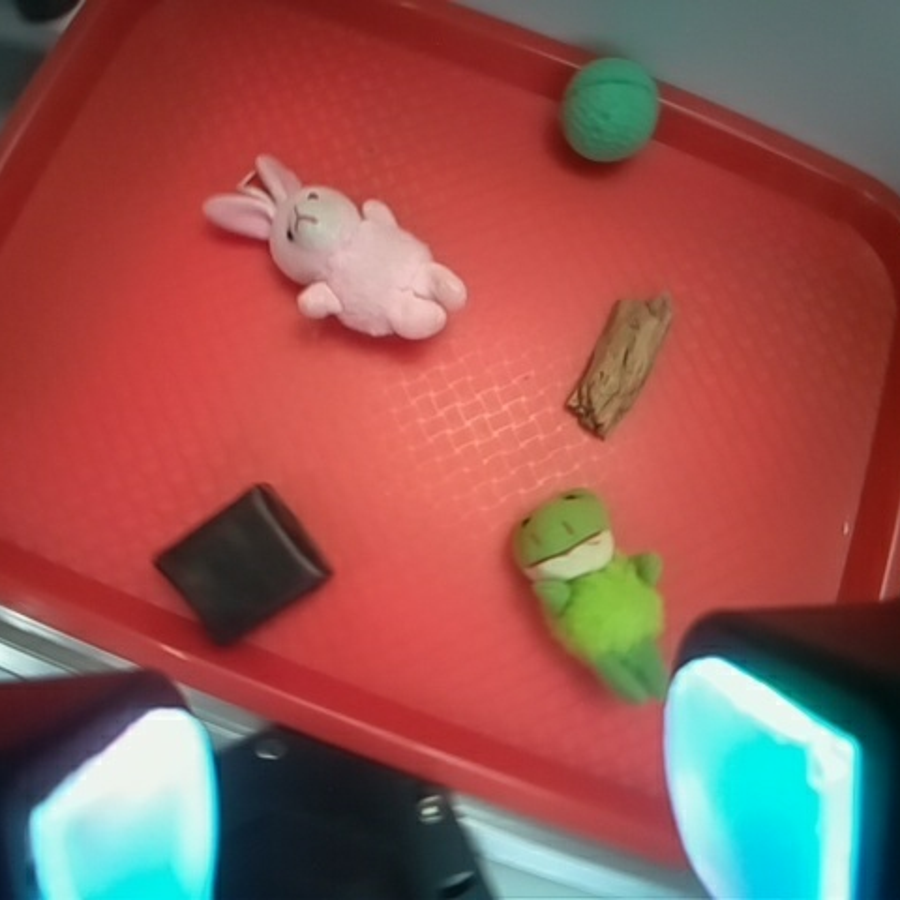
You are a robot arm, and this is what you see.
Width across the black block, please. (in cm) 5.2 centimeters
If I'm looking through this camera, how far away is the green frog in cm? 23.8 centimeters
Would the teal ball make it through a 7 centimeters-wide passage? yes
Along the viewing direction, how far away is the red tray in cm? 24.9 centimeters
